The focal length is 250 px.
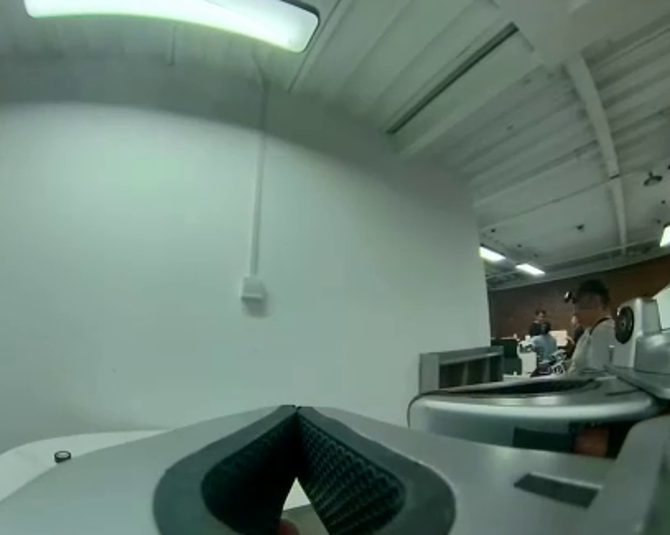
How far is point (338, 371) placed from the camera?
117.4cm

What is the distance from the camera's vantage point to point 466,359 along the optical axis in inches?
59.16

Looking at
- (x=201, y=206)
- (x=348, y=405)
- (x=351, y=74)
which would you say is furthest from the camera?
(x=351, y=74)

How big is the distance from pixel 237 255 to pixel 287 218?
0.33m

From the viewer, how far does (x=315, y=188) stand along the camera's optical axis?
1351mm

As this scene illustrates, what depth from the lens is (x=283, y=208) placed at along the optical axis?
121.8 cm

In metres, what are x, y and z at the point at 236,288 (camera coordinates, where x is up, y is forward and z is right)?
(-0.089, 1.000, -0.420)

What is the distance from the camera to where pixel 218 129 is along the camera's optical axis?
111.9cm

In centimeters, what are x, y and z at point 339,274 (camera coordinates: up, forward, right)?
(-3.4, 130.6, 2.7)

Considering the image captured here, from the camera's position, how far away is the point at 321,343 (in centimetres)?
116.1

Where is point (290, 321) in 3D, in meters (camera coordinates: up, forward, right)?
(-0.248, 1.100, -0.199)

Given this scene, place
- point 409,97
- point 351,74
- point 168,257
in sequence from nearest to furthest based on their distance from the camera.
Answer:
1. point 168,257
2. point 351,74
3. point 409,97

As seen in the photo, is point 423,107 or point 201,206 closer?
point 201,206

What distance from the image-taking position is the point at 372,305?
137.7cm

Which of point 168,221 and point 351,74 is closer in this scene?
point 168,221

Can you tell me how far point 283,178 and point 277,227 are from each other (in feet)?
0.96

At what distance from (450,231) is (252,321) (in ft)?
5.61

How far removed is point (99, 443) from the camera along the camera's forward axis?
0.46 metres

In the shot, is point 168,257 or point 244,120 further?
point 244,120

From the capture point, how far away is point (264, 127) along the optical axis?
1.27m

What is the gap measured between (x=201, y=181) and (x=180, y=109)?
47.1 cm

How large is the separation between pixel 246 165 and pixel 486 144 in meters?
1.98

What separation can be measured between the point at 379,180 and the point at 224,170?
1.00 metres
